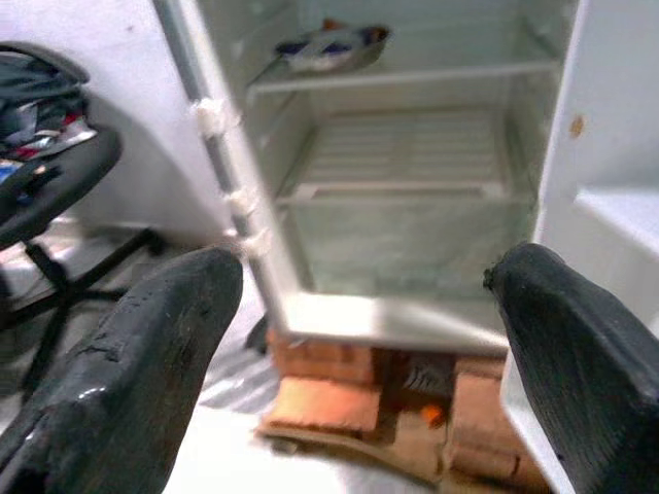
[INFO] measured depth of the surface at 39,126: 0.92 m.
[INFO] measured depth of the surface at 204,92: 0.48 m.
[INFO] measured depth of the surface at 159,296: 0.07 m.
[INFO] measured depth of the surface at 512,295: 0.09 m.
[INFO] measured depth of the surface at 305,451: 0.82 m.
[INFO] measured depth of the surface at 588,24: 0.31 m.
